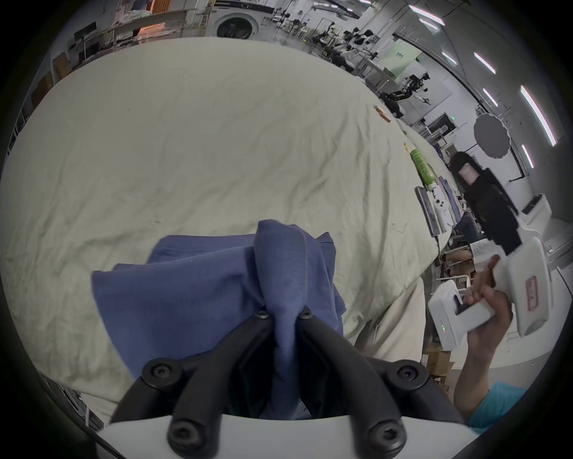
The z-distance from the camera to pixel (x=271, y=118) is 24.0 centimetres.
The scene depth at pixel (x=406, y=254) is 28.4 centimetres.
The camera sees pixel (x=413, y=215) at a depth of 34.1 centimetres.
A string stretched from pixel (x=186, y=128) to pixel (x=413, y=215) would measure 48.8 centimetres.
From the camera's viewpoint, the closer of pixel (x=395, y=288) and pixel (x=159, y=123) is pixel (x=159, y=123).
Pixel (x=186, y=128) is at a depth of 17.6 centimetres.
Pixel (x=346, y=263) sits 22.4 centimetres from the camera.
Pixel (x=159, y=123) and pixel (x=395, y=288) are 45.6 centimetres apart.
